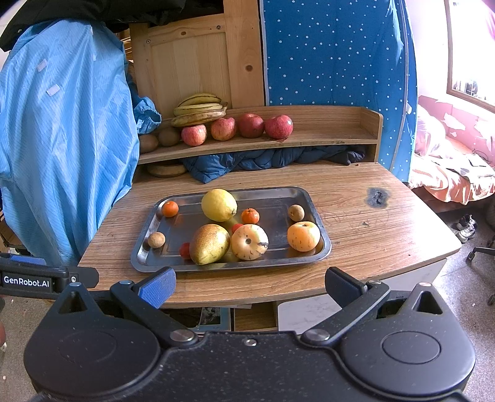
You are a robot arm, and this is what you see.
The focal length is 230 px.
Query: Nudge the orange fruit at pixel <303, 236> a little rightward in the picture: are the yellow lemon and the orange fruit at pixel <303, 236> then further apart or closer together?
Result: Further apart.
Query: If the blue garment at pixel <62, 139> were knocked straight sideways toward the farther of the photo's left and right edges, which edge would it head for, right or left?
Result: Right.
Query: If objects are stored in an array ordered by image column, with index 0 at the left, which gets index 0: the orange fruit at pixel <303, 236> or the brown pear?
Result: The brown pear.
